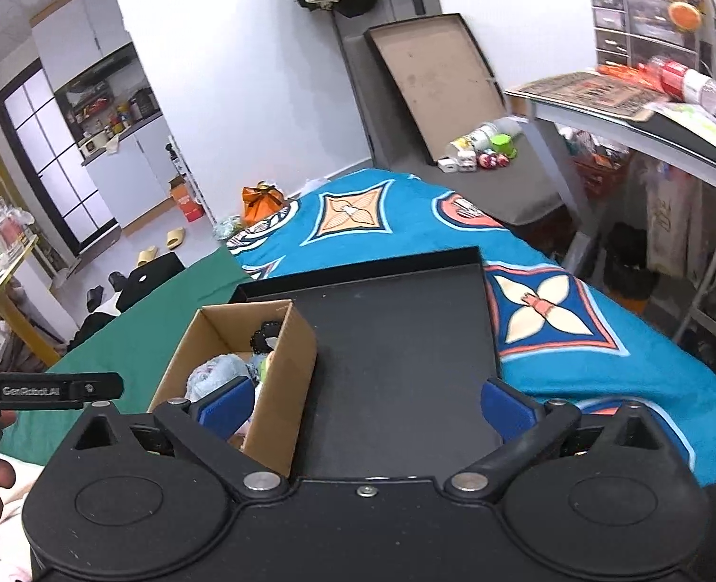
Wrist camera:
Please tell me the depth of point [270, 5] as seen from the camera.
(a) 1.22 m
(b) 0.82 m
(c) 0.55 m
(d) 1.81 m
a

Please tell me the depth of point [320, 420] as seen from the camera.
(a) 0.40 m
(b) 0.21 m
a

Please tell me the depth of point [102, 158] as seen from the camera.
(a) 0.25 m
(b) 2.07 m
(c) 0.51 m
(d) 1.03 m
b

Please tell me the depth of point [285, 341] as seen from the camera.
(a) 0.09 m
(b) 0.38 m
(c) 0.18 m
b

